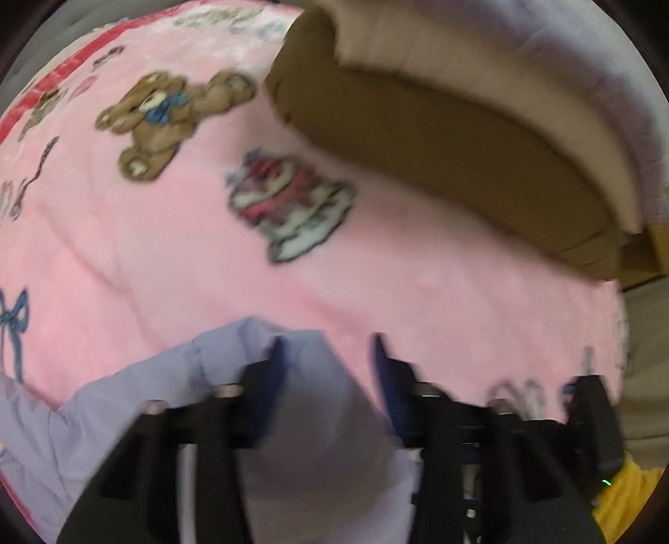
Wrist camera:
**Question:** How much distance lies between the spot at (505, 151) and the brown padded headboard seen at (439, 137), point to point in m?
**Answer:** 0.069

**Question:** Order the brown padded headboard seen at (439, 137) and the spot at (449, 83) by distance to the camera: which is closest?
**Answer:** spot at (449, 83)

**Question:** With the blanket seen at (167, 250) as zero, what's the depth of the spot at (263, 157) in m?
**Answer:** 0.040

**Question:** Identify whichever of the spot at (340, 118) and the spot at (409, 391) lies farther from the camera.
**Answer:** spot at (340, 118)

**Question:** please estimate depth for the spot at (179, 214)
Answer in m.
**Answer:** 0.184

